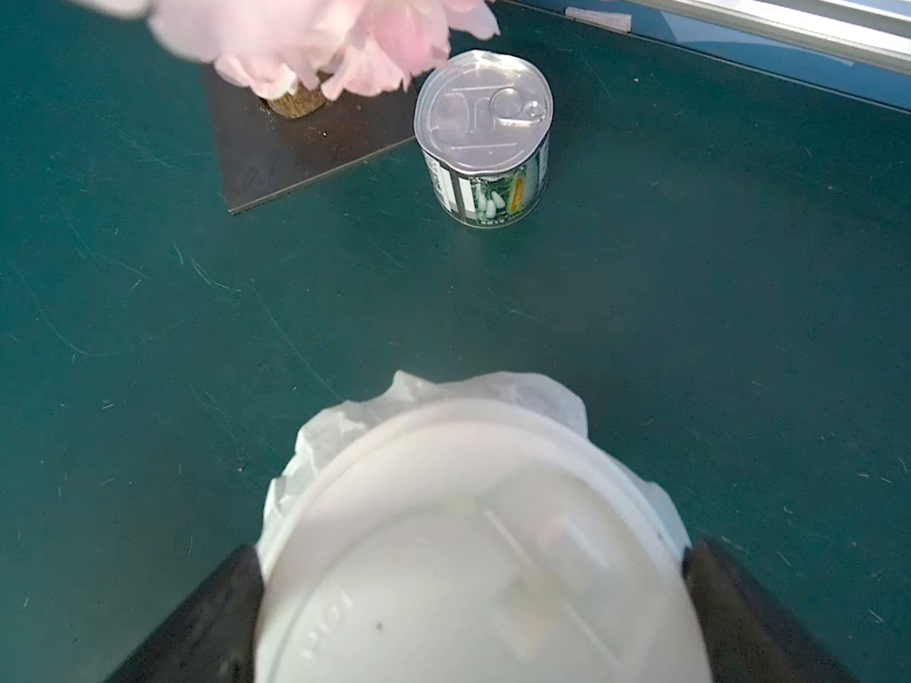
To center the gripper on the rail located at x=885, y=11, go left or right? right
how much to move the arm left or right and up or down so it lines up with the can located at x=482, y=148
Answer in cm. right by 0.9 centimeters, then up by 2.9 centimeters
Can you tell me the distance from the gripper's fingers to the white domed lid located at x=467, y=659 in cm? 1.6 centimeters
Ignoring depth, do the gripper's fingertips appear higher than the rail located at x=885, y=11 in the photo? no
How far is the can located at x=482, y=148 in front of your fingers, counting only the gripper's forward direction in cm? 22.5 centimeters
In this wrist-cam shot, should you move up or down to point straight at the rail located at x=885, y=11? up
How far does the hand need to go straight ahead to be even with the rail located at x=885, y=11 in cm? 27.6 centimeters
